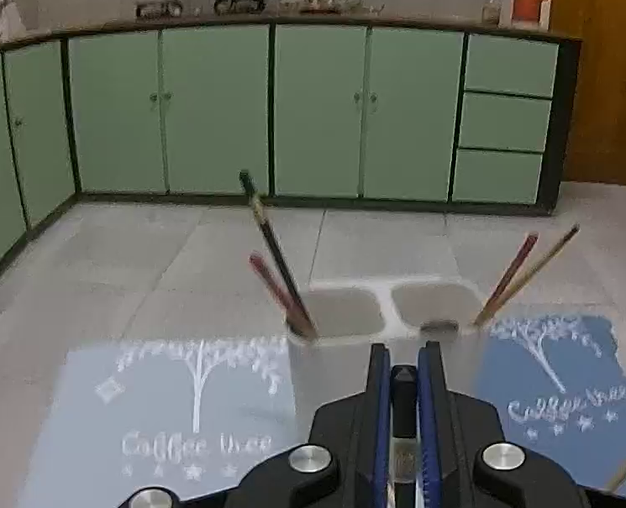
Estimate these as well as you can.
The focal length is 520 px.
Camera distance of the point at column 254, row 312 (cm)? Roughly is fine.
Approximately 148cm.
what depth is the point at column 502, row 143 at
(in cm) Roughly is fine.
Around 191cm.
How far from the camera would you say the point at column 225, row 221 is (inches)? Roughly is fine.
Roughly 80in from the viewpoint.
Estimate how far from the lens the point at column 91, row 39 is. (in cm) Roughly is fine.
Close to 189cm.
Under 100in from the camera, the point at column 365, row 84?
yes
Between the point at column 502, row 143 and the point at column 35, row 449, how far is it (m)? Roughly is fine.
Just about 1.92m.
